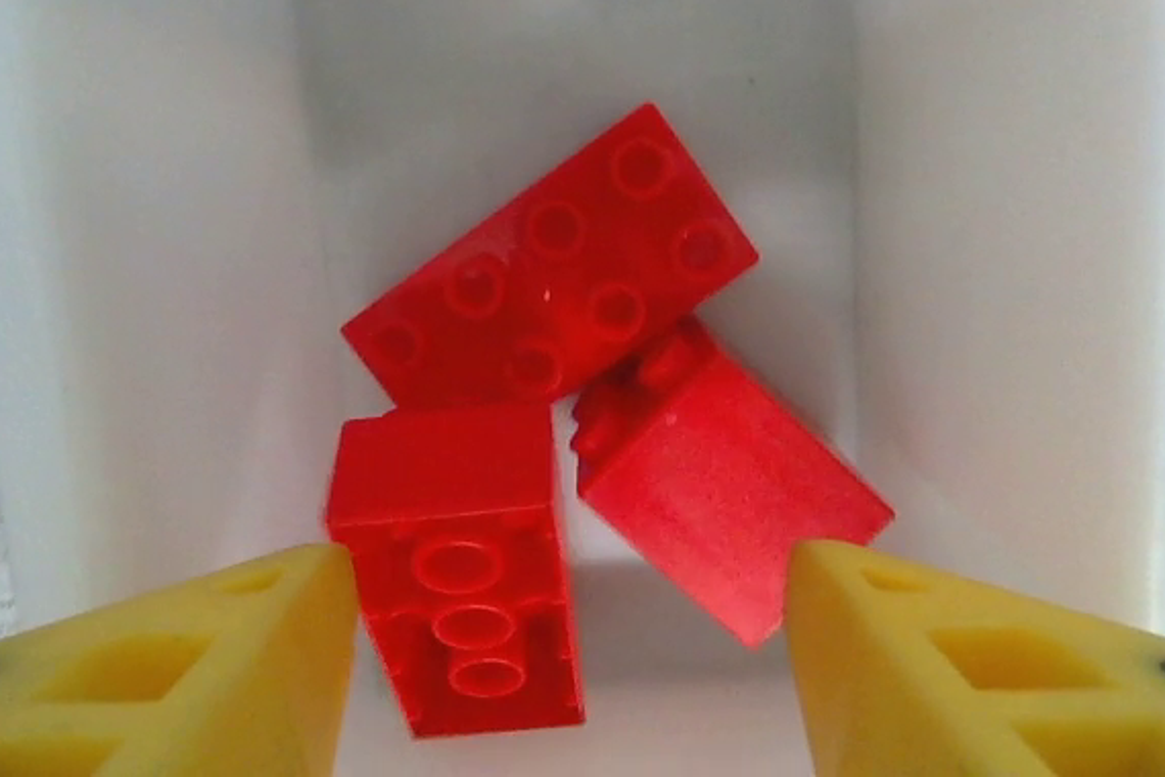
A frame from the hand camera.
Sliding the red lego near (620, 240) over to the red rectangular plastic brick near (444, 542) would move it in the image in this vertical direction: down.
If the red lego near (620, 240) were picked up and set down at the red rectangular plastic brick near (444, 542), it would have traveled across the image to the left.
